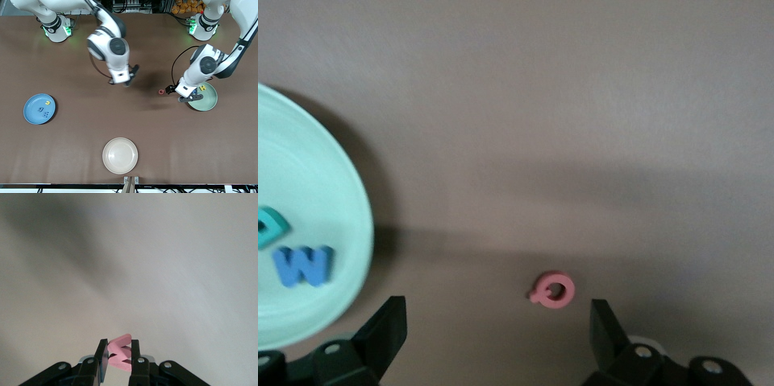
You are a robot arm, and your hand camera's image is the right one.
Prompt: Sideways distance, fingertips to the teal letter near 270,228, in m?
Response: For the teal letter near 270,228: 0.171 m to the left.

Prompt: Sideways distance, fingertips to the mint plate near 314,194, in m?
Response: For the mint plate near 314,194: 0.141 m to the left.

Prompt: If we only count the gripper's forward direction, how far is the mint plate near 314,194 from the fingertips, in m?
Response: Estimated 0.072 m.

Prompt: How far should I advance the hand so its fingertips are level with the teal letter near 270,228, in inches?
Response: 2.5 in in the pointing direction.

